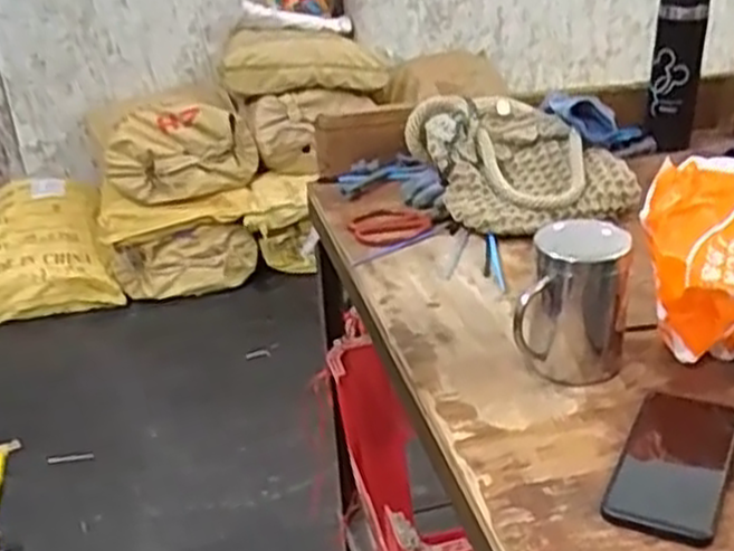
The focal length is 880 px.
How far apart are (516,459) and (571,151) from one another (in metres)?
0.506

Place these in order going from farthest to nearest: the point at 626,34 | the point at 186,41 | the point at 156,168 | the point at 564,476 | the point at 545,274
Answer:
the point at 626,34
the point at 186,41
the point at 156,168
the point at 545,274
the point at 564,476

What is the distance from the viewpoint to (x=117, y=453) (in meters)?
1.854

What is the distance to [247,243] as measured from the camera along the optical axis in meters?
2.365

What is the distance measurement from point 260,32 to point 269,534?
134.3 cm

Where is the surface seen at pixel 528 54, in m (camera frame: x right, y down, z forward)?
(0.473, -0.642, 2.620)

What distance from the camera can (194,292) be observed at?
7.688 ft

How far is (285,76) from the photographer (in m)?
2.211

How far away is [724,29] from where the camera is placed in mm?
2619

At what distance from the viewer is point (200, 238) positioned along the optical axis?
233.5 centimetres

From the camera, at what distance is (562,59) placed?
101.91 inches

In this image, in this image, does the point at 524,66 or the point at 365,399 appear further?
the point at 524,66

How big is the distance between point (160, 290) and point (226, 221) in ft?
0.819

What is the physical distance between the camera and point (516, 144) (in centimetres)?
106.2

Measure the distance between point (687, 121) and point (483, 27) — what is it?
1405 mm

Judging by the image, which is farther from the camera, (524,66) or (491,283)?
(524,66)

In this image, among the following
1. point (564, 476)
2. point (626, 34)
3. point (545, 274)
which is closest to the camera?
point (564, 476)

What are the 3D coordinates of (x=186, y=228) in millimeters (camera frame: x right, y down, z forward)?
(-472, -120, 2317)

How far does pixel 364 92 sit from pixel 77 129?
80.8 centimetres

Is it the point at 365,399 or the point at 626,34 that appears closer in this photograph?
the point at 365,399

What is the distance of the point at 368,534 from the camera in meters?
1.344

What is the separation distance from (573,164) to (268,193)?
1362 millimetres

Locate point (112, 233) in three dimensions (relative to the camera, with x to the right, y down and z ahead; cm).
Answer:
(-64.7, -10.6, 225.9)
